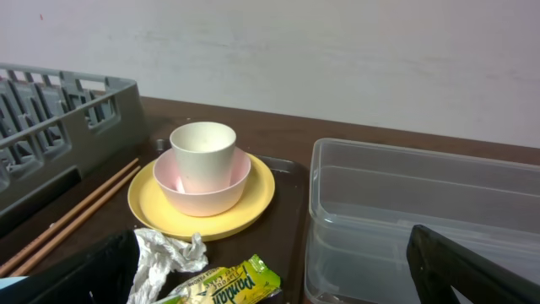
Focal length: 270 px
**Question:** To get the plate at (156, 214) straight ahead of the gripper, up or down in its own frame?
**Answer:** down

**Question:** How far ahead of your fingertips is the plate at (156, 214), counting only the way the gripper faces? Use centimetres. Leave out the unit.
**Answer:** 19.1

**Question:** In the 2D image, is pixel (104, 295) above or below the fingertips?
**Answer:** below

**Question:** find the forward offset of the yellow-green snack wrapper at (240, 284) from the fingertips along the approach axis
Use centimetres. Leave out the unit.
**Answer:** 9.4

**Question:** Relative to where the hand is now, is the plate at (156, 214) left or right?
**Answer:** left

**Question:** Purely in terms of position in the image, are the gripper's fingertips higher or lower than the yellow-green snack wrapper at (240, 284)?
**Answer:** higher

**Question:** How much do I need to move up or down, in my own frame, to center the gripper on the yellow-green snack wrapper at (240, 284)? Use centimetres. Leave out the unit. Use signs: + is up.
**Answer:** -13.1

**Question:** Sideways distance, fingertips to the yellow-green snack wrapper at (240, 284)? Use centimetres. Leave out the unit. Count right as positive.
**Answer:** -2.3

